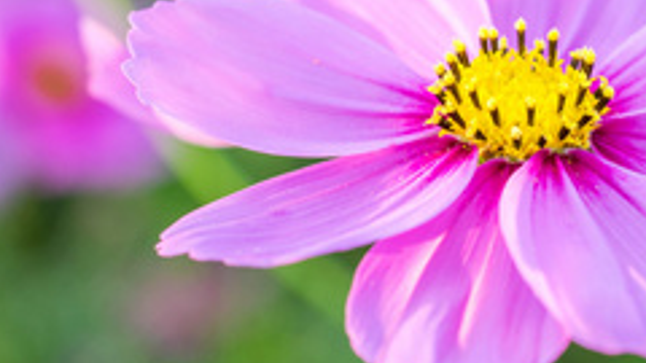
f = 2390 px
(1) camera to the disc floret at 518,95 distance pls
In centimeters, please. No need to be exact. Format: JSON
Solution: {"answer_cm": 23}
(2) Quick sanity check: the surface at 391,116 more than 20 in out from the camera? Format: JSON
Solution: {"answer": false}
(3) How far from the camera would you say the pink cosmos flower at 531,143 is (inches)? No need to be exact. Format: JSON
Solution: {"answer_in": 9}
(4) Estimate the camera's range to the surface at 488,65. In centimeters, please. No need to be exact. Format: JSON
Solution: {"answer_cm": 23}
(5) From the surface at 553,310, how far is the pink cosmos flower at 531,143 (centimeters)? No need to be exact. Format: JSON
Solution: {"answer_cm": 4}
